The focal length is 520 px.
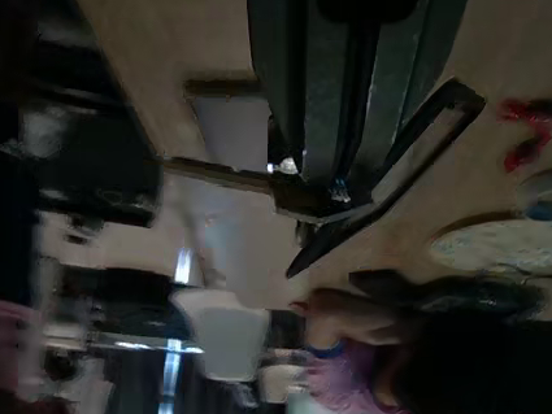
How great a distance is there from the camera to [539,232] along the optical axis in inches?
22.96

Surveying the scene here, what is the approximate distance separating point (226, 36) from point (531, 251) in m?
0.49

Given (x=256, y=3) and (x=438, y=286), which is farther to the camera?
(x=438, y=286)

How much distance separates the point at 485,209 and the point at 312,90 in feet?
1.70

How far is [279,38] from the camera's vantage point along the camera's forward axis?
0.07 m

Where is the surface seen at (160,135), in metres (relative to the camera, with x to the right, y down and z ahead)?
(-0.095, -0.059, 0.445)

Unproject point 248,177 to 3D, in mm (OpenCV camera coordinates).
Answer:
(-6, -7, 127)

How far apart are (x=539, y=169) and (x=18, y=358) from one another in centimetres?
86.7

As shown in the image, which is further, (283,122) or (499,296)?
(499,296)

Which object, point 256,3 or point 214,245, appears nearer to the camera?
point 256,3

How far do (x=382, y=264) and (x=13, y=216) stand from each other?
2.138ft

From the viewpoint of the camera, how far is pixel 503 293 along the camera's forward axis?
2.594ft

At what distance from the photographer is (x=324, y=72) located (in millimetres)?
75

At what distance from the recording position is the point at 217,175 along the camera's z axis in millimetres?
140

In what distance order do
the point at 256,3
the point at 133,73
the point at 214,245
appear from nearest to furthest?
the point at 256,3, the point at 133,73, the point at 214,245

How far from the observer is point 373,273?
30.26 inches

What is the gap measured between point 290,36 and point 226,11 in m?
0.27

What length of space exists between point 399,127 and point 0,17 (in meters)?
1.17

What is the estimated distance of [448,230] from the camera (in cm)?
60.6

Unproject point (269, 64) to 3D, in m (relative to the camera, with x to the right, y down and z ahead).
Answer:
(-0.001, -0.020, 0.076)

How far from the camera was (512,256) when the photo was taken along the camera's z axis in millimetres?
657

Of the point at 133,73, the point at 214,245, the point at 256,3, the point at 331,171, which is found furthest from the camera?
the point at 214,245

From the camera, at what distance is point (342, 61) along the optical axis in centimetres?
7.4
